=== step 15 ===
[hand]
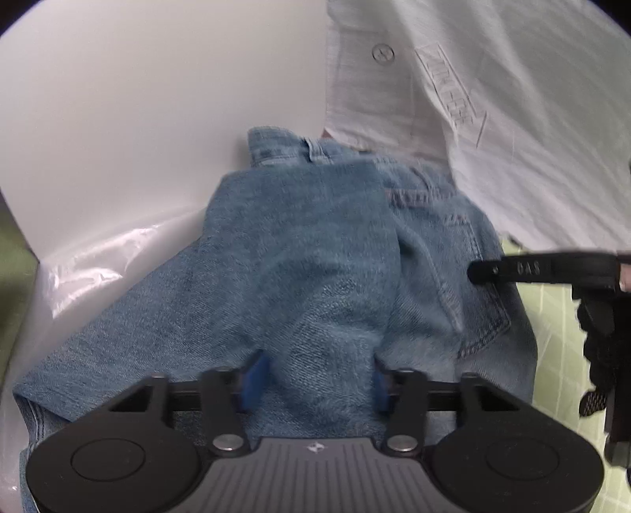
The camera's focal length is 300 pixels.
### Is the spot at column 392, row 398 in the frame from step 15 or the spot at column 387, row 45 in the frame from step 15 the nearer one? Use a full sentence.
Of the spot at column 392, row 398 in the frame from step 15 and the spot at column 387, row 45 in the frame from step 15, the lower depth value goes to the spot at column 392, row 398 in the frame from step 15.

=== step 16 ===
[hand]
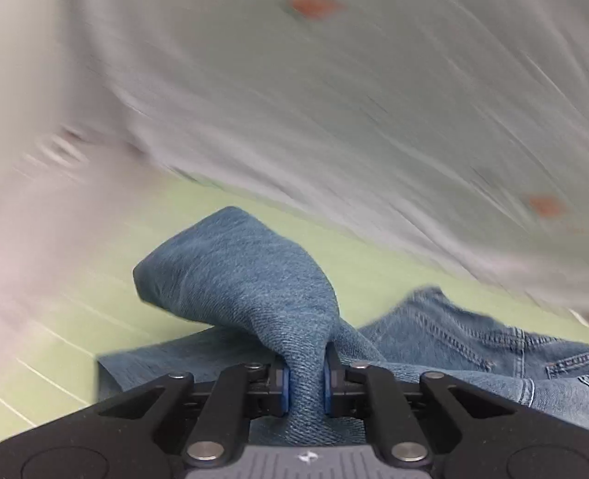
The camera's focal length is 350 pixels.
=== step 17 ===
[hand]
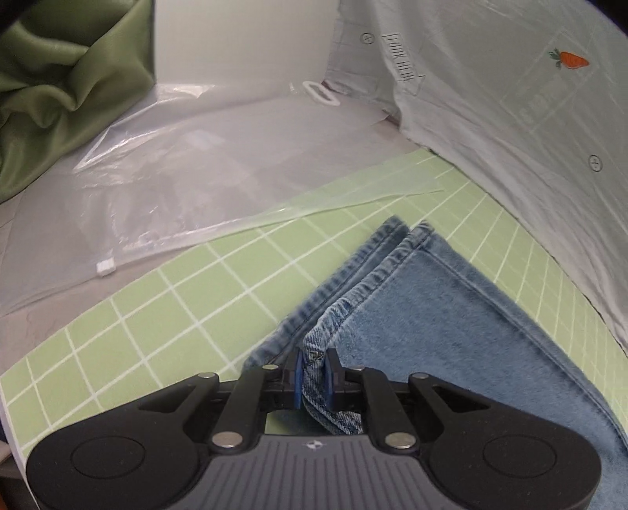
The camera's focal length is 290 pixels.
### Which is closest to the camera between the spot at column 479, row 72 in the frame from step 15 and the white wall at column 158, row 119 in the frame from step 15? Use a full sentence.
Between the spot at column 479, row 72 in the frame from step 15 and the white wall at column 158, row 119 in the frame from step 15, the one more in the foreground is the white wall at column 158, row 119 in the frame from step 15.

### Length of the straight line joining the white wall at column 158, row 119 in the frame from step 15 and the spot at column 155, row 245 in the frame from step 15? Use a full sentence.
The distance from the white wall at column 158, row 119 in the frame from step 15 to the spot at column 155, row 245 in the frame from step 15 is 11.2 cm.

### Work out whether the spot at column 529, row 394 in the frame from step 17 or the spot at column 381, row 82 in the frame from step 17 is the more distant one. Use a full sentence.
Of the spot at column 529, row 394 in the frame from step 17 and the spot at column 381, row 82 in the frame from step 17, the one sitting further away is the spot at column 381, row 82 in the frame from step 17.

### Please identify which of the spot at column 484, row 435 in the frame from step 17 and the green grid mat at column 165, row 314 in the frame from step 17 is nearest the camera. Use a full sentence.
In the depth comparison of the spot at column 484, row 435 in the frame from step 17 and the green grid mat at column 165, row 314 in the frame from step 17, the closer one is the spot at column 484, row 435 in the frame from step 17.

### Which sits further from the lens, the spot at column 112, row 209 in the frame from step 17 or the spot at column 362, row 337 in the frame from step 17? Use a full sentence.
Looking at the spot at column 362, row 337 in the frame from step 17 and the spot at column 112, row 209 in the frame from step 17, the one further back is the spot at column 112, row 209 in the frame from step 17.

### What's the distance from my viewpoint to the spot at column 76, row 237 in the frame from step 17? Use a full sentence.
The camera depth at the spot at column 76, row 237 in the frame from step 17 is 21.0 cm.

